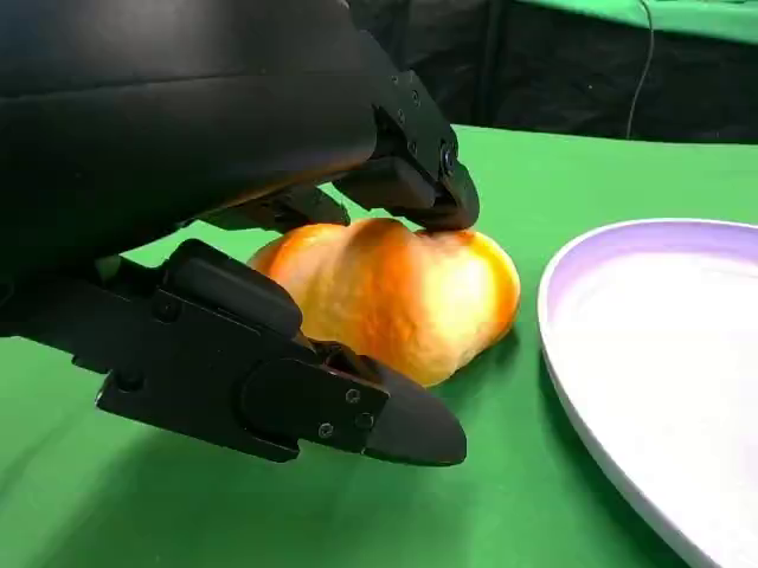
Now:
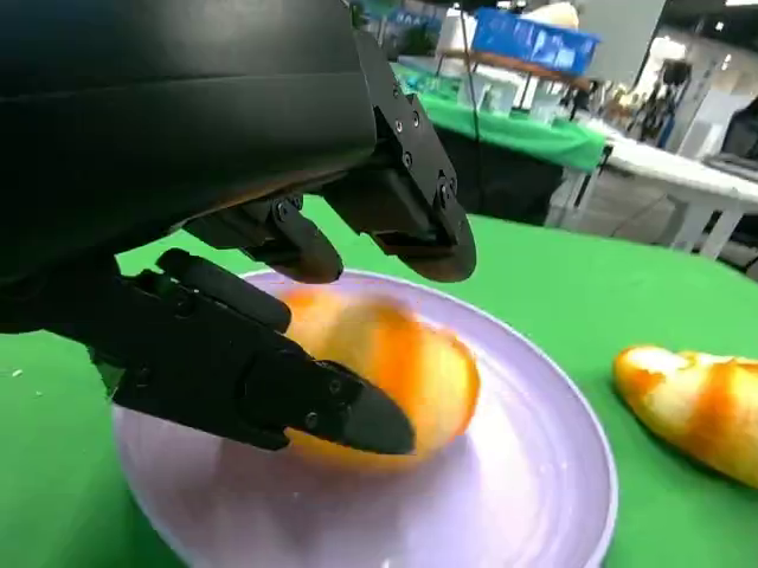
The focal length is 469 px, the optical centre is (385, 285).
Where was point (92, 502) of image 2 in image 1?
[527, 472]
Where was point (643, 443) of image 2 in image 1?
out of view
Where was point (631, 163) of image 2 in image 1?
out of view
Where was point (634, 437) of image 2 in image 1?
out of view
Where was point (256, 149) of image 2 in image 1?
on the gripper
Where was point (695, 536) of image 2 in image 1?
out of view
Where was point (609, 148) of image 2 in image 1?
out of view
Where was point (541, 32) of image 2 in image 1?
out of view
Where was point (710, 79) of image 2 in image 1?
out of view
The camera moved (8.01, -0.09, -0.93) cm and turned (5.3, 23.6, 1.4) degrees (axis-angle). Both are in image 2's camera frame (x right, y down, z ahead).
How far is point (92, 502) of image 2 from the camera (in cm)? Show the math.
In image 1: (527, 472)
Lens distortion: small
With the camera's turn undone = (527, 472) rotated by (-5.3, -23.6, -1.4) degrees = (336, 515)
Shift in x = 336 - 92 = 244 px
Pixels from centre = 336 - 385 = -49 px
Depth = (focal length × move right - pixels from centre × move ahead) / shift = (469 × 8.01 - (-49) × (-0.93)) / 244 = (3756.69 - 45.57) / 244 = 3711.12 / 244 = 15.2 cm
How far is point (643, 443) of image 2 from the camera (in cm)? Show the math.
In image 1: out of view, so can't triangulate
Depth by eye ≈ 23.2 cm
